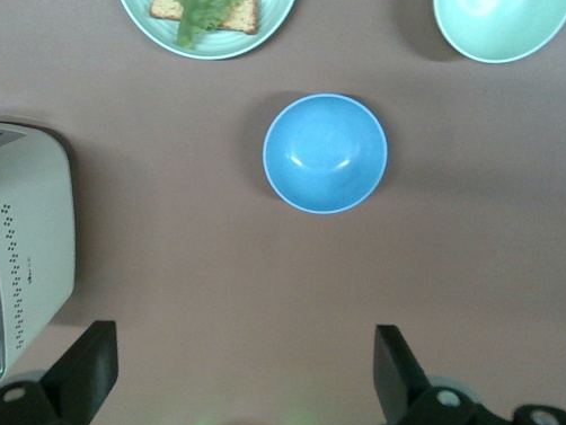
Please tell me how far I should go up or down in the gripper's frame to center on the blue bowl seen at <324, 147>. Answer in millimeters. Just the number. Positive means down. -73
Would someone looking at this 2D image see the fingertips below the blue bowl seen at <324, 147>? yes
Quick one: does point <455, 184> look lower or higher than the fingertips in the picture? higher
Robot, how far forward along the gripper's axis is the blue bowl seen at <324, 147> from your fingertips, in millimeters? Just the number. 366
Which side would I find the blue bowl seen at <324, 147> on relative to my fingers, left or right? right
